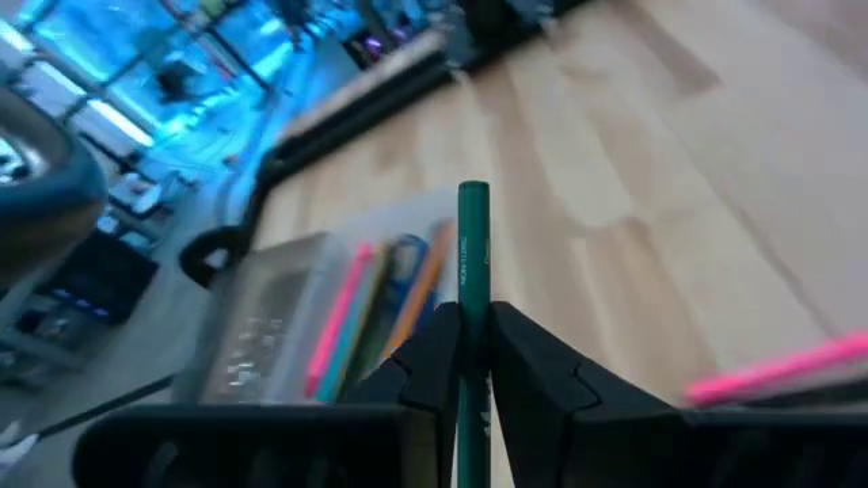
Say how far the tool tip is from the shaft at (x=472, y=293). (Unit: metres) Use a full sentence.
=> From the end effector fingertips to the shaft at (x=472, y=293) it is 0.015 m.
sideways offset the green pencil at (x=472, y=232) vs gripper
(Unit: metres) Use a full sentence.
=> The lateral move that lines the hand up with the green pencil at (x=472, y=232) is 0.002 m left.
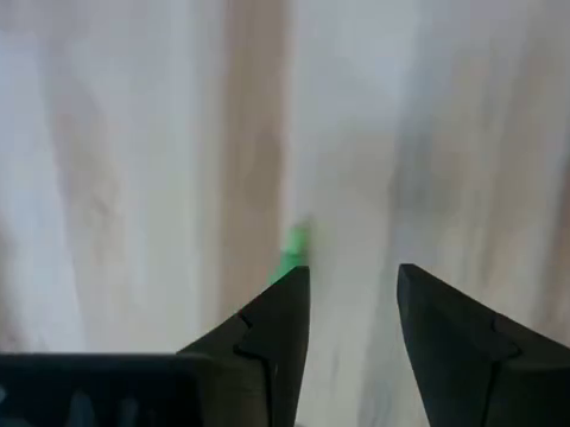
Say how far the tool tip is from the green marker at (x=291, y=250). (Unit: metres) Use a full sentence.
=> From the end effector fingertips to the green marker at (x=291, y=250) it is 0.059 m.
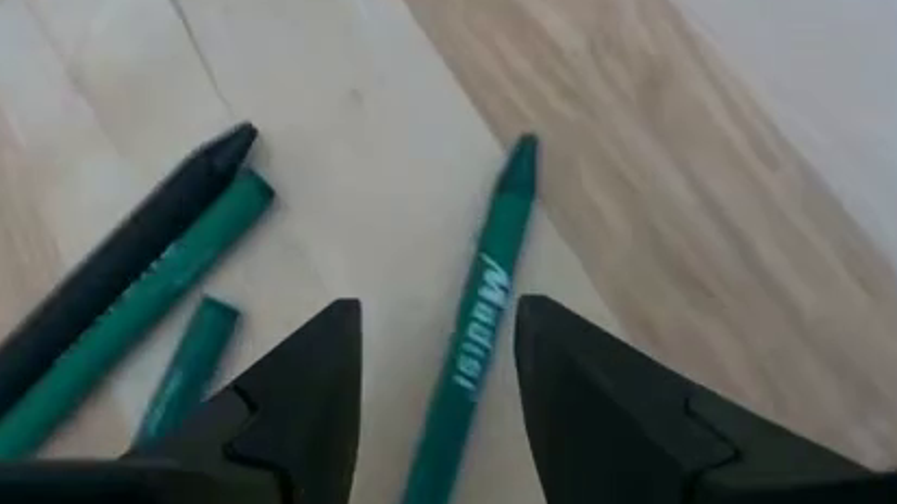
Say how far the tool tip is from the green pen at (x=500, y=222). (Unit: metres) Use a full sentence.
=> From the end effector fingertips to the green pen at (x=500, y=222) it is 0.028 m.
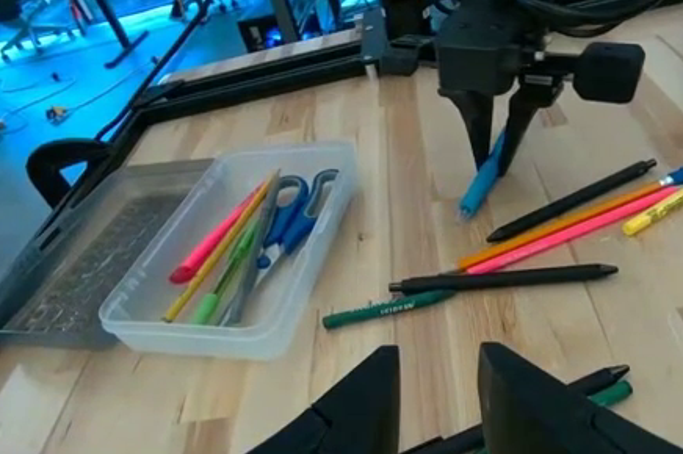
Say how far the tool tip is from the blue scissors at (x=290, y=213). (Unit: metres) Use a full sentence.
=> From the end effector fingertips to the blue scissors at (x=290, y=213) it is 0.328 m.
